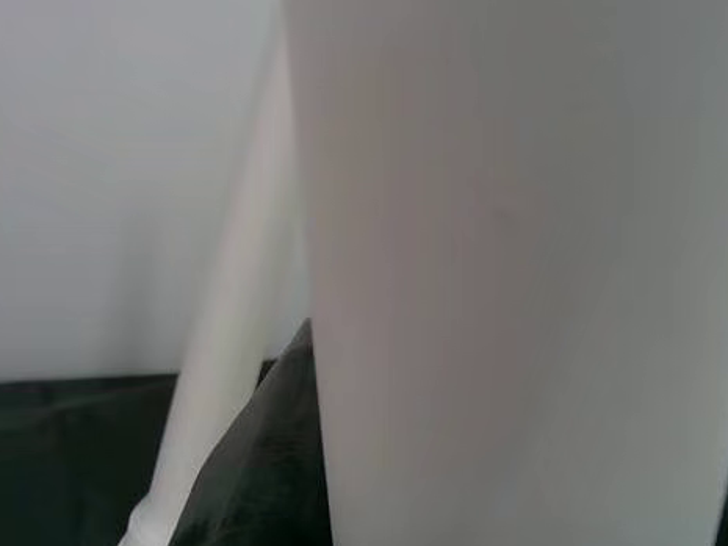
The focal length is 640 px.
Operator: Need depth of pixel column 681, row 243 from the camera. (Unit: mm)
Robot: 51 millimetres
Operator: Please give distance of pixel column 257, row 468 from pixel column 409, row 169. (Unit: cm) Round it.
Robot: 3 centimetres
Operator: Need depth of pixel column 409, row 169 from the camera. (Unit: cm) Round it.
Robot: 5 centimetres
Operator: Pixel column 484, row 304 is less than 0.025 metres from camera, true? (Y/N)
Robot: N
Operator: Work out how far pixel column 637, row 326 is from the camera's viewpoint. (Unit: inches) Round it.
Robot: 2 inches
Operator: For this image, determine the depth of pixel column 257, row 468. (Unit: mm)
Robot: 63 millimetres
